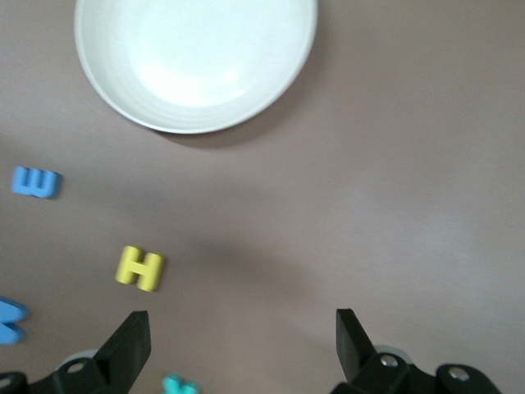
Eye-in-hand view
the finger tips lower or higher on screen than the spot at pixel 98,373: higher
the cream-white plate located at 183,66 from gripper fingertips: 0.220m
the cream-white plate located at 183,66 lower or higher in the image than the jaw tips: higher
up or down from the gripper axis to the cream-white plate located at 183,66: up
